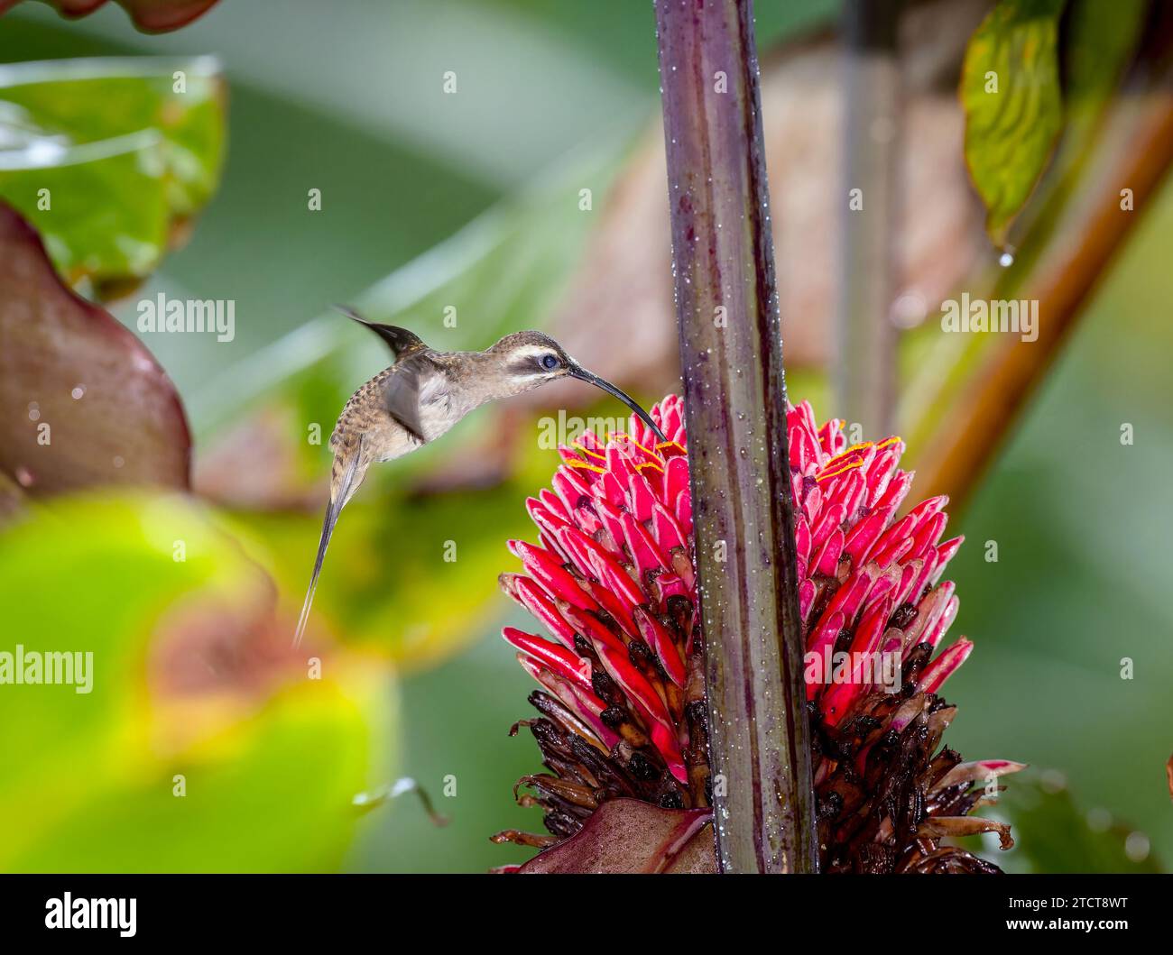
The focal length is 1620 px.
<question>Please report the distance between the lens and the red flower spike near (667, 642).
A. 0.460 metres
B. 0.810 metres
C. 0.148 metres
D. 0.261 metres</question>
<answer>A.</answer>
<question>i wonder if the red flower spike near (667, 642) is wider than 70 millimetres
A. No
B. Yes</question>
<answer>B.</answer>
